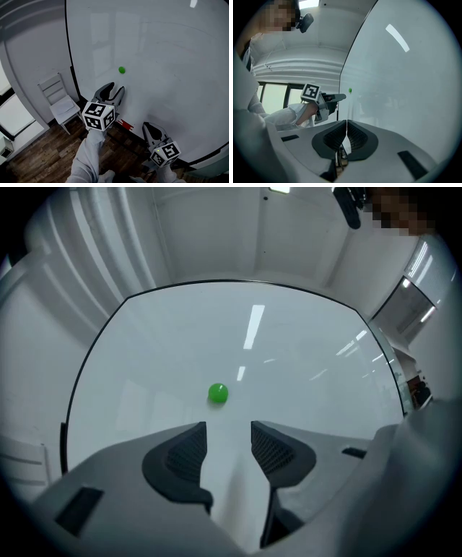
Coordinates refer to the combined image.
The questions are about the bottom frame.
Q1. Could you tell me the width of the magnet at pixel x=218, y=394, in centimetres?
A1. 2.9 centimetres, roughly.

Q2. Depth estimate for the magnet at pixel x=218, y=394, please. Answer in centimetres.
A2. It's roughly 16.4 centimetres from the lens.

